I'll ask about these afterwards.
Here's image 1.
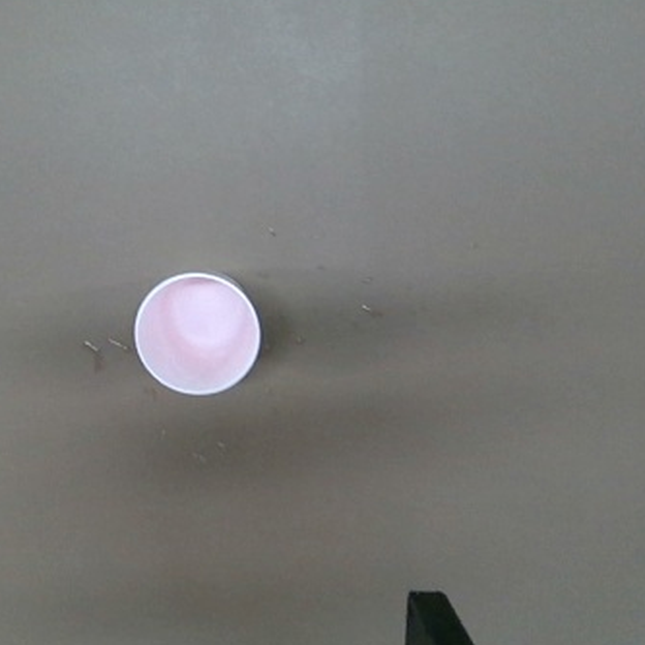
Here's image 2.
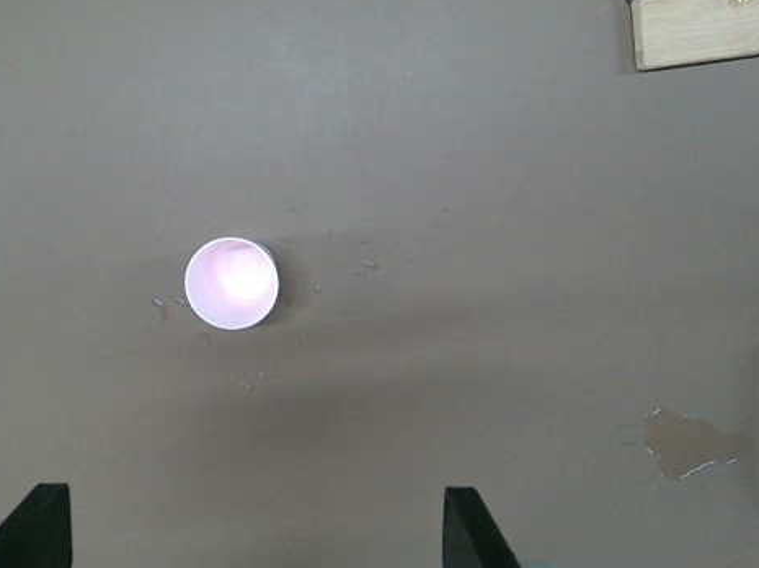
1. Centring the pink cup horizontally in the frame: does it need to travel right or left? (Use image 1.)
right
